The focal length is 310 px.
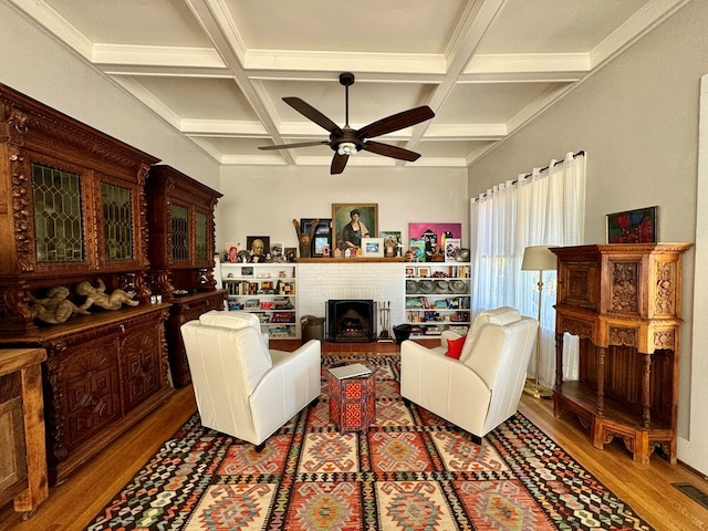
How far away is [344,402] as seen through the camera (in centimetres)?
251

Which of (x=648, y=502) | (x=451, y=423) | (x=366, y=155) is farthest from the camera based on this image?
(x=366, y=155)

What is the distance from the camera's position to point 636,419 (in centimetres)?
224

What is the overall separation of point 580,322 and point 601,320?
21 cm

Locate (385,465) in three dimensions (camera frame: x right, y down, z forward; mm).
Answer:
(219, 1384, 2154)

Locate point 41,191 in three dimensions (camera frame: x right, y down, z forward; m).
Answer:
(-2.09, -0.49, 2.08)

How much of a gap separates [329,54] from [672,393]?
365 cm

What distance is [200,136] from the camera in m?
4.23

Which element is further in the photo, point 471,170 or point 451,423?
point 471,170

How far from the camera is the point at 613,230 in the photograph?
255 centimetres

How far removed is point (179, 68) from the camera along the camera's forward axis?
2.64 metres

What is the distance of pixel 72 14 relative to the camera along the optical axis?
2287mm

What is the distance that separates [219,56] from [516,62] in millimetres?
2549

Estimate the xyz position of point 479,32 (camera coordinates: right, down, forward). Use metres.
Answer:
(0.92, -1.70, 2.27)

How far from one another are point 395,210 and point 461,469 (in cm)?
422

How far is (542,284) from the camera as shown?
10.6 ft

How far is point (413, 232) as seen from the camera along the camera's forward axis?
5.61m

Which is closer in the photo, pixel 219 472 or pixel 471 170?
pixel 219 472

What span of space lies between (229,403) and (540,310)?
10.2ft

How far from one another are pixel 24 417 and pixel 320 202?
443 centimetres

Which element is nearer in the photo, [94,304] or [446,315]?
[94,304]

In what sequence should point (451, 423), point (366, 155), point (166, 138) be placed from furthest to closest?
1. point (366, 155)
2. point (166, 138)
3. point (451, 423)

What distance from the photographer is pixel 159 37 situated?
2.49 meters
